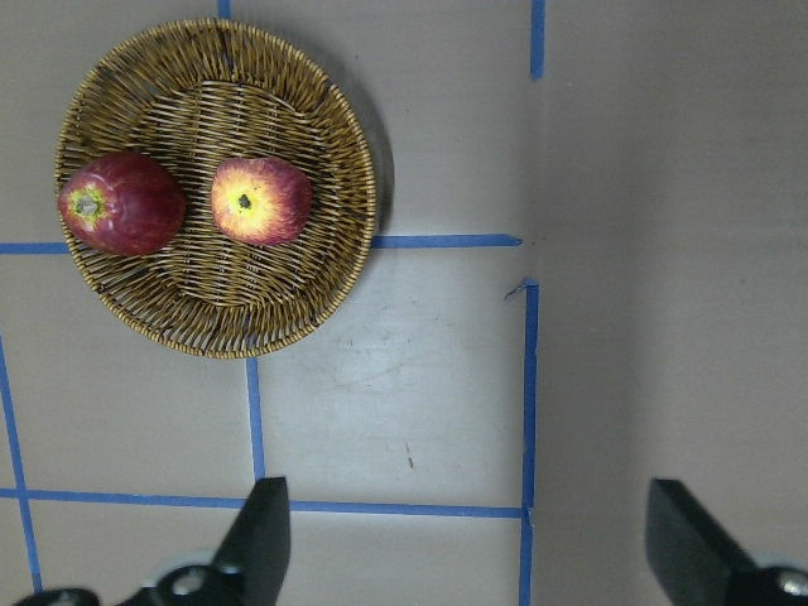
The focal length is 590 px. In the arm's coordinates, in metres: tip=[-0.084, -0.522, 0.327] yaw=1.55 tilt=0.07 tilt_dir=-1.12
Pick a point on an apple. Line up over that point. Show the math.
Apple: pixel (121, 205)
Where the gripper would land: (462, 255)
Error right in the picture ≈ -0.235 m
Error up in the picture ≈ 0.048 m
Picture right, in the arm's axes = (cos(yaw), sin(yaw)) = (cos(1.55), sin(1.55)) = (0.021, 1.000)
Picture up, in the arm's axes = (-sin(yaw), cos(yaw)) = (-1.000, 0.021)
Move = error right * picture right + error up * picture up = -0.235 * (0.021, 1.000) + 0.048 * (-1.000, 0.021) = (-0.053, -0.234) m
Goal = tip + move = (-0.084, -0.522) + (-0.053, -0.234) = (-0.137, -0.756) m
Distance to move = sqrt((-0.053)^2 + (-0.234)^2) = 0.240 m
Lined up before the move (within 0.02 m)? 0.240 >= 0.02, so no
